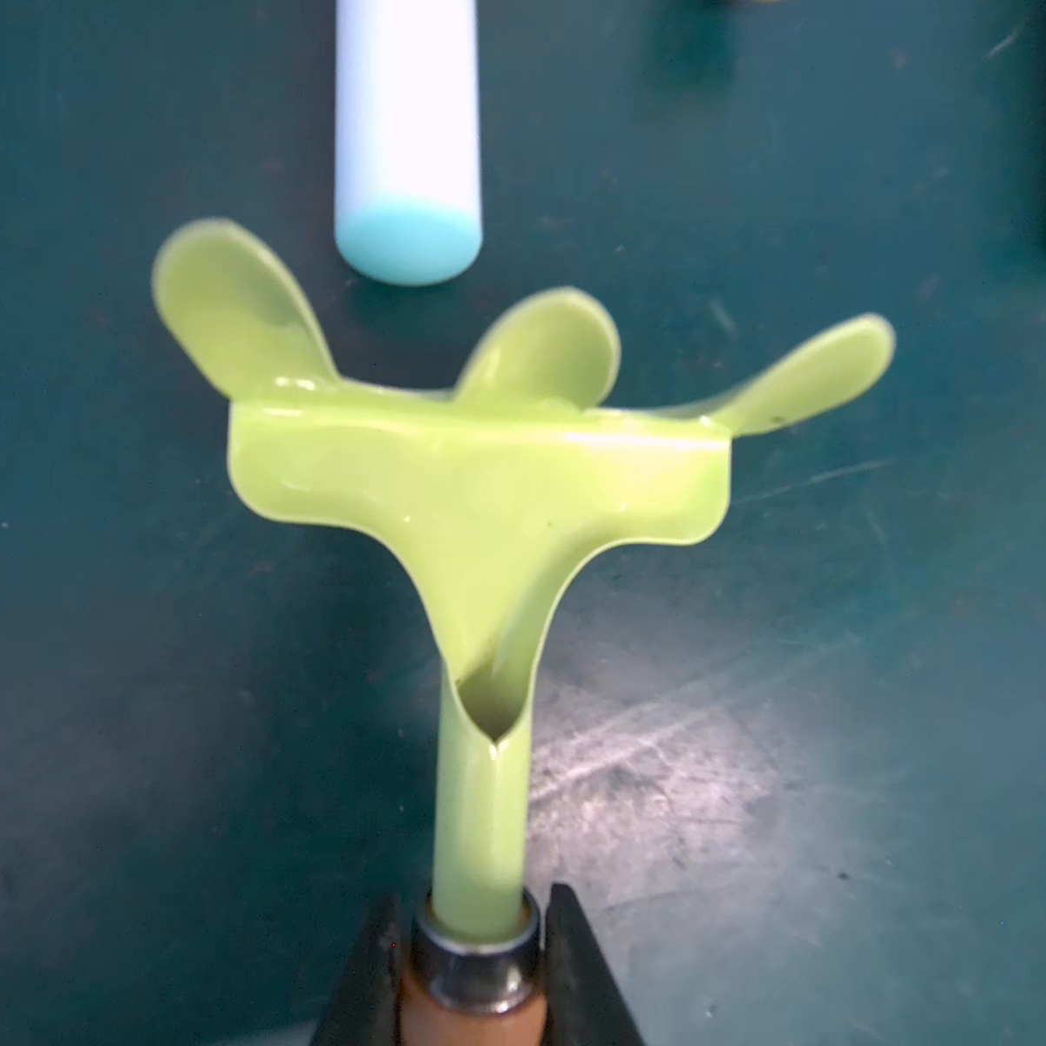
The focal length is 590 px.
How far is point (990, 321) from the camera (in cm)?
13.4
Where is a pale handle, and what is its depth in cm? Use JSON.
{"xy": [406, 136], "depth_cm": 9.3}
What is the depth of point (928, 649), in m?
0.134
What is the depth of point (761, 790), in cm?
12.8
